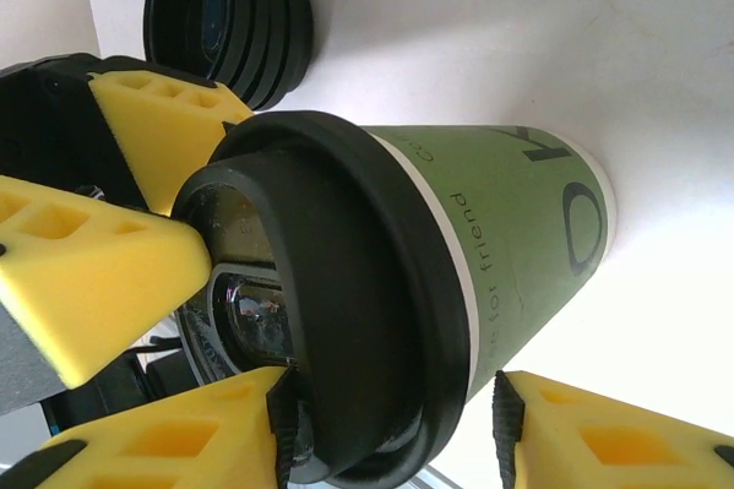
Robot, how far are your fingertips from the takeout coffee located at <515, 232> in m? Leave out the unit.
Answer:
0.043
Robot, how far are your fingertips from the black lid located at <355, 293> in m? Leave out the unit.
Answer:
0.025
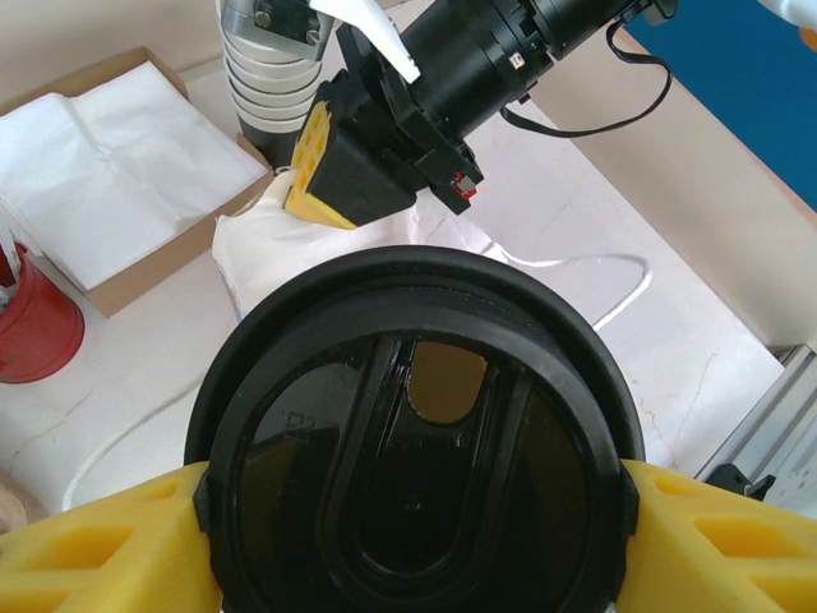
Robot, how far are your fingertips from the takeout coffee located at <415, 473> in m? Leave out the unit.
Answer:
0.007
